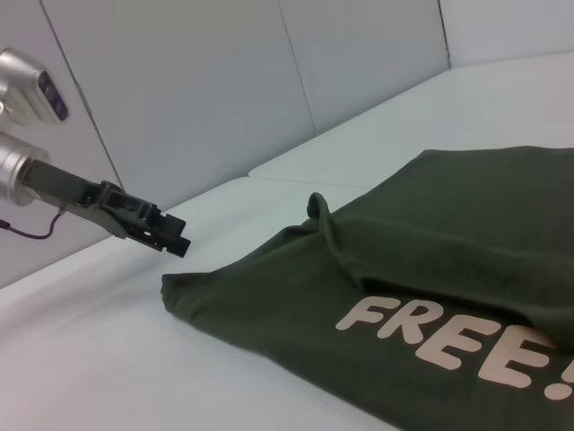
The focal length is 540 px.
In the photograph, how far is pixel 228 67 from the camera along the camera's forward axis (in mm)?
921

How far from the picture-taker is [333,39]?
103.7cm

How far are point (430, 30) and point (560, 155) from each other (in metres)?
0.688

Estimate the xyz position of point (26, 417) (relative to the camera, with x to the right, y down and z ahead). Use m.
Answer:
(-0.211, 0.158, 0.434)

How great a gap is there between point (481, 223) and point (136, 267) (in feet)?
1.351

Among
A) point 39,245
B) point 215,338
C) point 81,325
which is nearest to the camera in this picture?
point 215,338

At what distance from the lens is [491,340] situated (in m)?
0.332

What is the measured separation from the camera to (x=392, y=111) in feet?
3.334

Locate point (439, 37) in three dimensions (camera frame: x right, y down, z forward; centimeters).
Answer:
(31.6, -38.8, 118.2)

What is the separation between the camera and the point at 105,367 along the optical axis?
1.536 ft

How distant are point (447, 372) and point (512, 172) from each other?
314 millimetres

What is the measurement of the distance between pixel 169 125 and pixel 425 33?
60.9 cm

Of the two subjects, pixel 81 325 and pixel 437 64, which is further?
pixel 437 64

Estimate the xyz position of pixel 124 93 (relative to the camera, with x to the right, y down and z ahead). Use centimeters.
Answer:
(-25.5, -18.6, 82.8)

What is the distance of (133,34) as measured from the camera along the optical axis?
0.826 m

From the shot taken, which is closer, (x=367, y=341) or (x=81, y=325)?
(x=367, y=341)

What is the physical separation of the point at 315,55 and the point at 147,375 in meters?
0.741

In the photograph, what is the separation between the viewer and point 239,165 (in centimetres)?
95.4

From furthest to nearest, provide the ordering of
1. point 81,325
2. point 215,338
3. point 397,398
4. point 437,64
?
point 437,64 → point 81,325 → point 215,338 → point 397,398

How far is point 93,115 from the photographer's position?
2.650 feet

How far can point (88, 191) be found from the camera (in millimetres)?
541

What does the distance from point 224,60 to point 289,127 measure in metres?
0.171

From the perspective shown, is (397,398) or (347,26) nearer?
(397,398)
